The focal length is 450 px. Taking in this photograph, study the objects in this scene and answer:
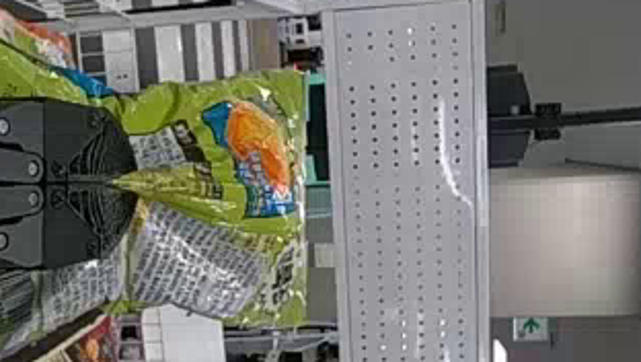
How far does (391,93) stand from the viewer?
0.548 meters

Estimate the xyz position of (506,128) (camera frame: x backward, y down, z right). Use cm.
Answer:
(-141.2, -16.1, 56.7)

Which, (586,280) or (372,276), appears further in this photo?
(586,280)

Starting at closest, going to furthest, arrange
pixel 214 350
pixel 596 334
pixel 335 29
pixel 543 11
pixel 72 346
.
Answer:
pixel 72 346
pixel 335 29
pixel 214 350
pixel 596 334
pixel 543 11

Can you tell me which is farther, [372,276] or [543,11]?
[543,11]

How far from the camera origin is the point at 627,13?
2257 mm

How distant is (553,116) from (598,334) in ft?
5.850

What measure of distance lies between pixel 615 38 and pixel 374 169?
2380 millimetres

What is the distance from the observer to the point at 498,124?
1.411 m

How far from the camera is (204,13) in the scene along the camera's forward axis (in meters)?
0.547

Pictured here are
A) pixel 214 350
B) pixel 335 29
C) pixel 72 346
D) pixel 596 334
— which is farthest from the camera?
pixel 596 334

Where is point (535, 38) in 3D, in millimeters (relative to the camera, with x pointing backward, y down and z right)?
(-3169, -982, 1466)

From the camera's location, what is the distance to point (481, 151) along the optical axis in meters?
0.557

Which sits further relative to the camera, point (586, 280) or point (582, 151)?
point (582, 151)

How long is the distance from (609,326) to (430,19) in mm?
2576

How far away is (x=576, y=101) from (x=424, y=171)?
100.58 inches

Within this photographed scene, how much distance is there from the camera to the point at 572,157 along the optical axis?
2787mm

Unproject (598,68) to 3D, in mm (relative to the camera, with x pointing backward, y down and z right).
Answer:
(-2485, -599, 1480)

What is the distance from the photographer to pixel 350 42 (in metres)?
0.540

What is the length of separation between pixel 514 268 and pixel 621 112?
1025 millimetres

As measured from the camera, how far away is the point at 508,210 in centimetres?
216.8

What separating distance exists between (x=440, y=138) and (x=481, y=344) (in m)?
0.272

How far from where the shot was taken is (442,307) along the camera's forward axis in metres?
0.583
